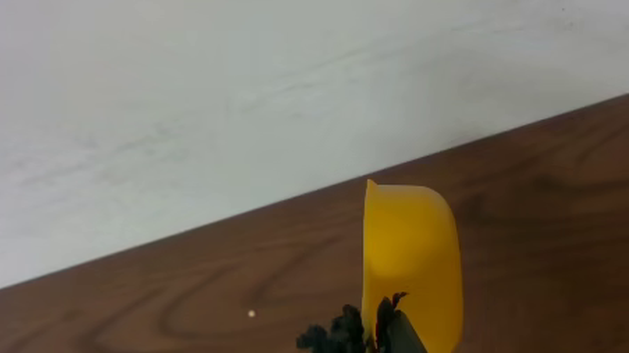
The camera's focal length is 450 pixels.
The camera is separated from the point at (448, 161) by 0.472 m.
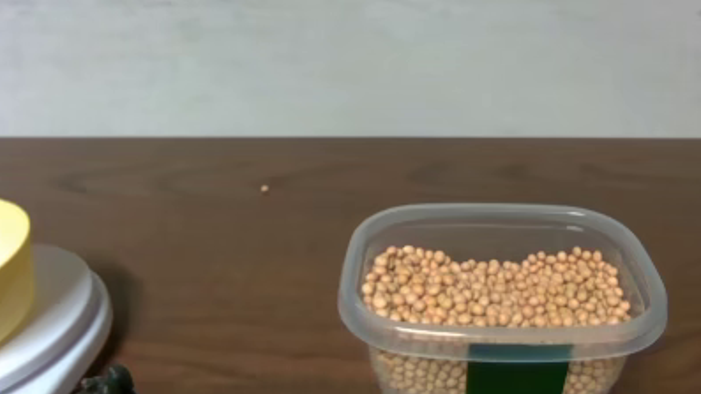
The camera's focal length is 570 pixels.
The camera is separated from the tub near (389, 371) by 0.271 m.
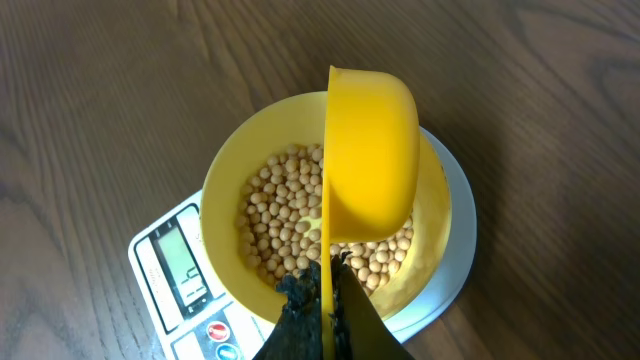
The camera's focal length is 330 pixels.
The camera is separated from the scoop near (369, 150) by 0.094 m.
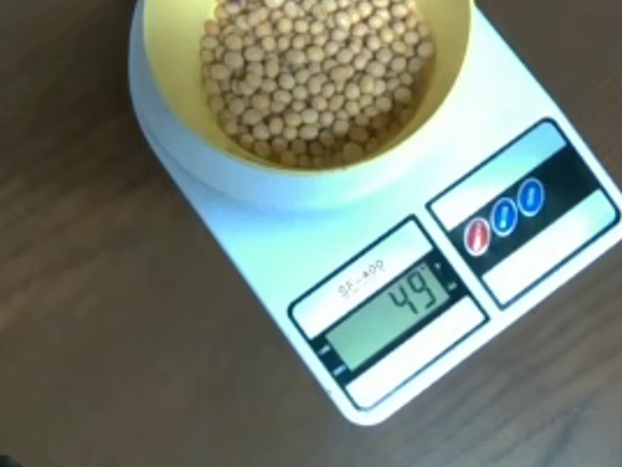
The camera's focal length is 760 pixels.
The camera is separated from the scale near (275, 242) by 0.319 m.
